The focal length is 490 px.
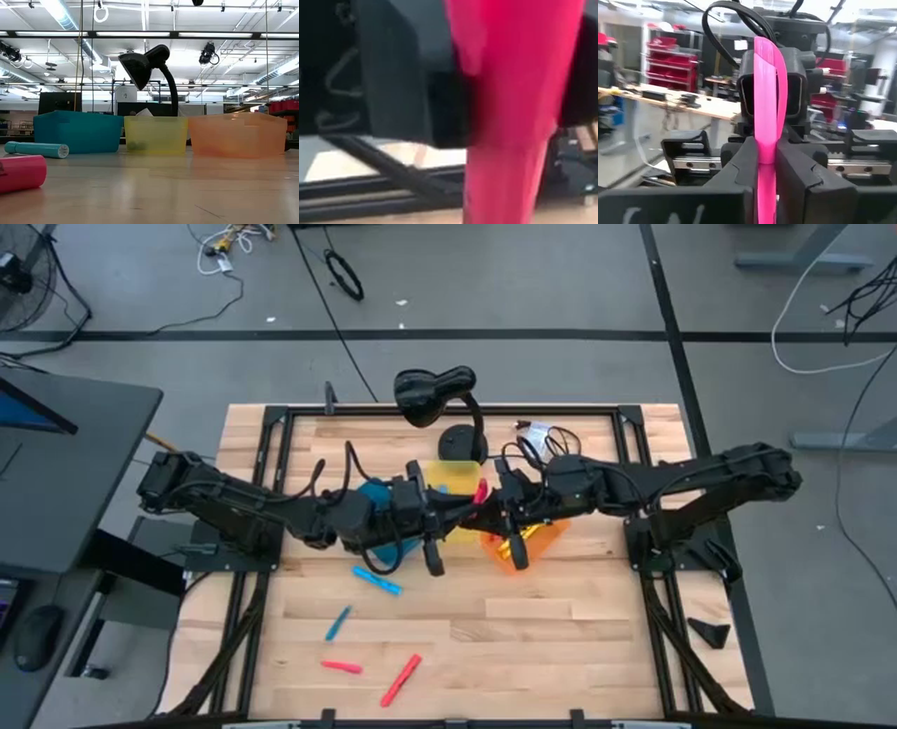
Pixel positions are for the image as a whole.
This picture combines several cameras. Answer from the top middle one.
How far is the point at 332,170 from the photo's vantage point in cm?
75.6

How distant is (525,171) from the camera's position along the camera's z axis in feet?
0.213

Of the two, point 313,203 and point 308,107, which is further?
point 313,203

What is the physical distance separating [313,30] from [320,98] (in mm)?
15

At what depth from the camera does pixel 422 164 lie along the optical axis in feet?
2.428

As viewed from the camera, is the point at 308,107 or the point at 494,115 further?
the point at 308,107

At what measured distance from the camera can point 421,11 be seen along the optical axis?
7.0cm

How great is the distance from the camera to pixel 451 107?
2.47 inches

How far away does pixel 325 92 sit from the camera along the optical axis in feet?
0.366

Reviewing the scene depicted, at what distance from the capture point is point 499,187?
0.066 metres

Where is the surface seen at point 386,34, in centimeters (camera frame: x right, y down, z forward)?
(-1.0, -1.2, 7.7)

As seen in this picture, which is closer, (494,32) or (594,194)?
(494,32)

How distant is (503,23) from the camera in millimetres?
54

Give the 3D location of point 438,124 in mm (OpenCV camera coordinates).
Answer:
(-1, 2, 65)

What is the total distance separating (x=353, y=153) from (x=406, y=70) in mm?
553

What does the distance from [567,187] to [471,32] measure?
0.578 m

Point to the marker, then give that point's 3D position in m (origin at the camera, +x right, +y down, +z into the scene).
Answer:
(525, 50), at (0.008, -0.007, 0.055)
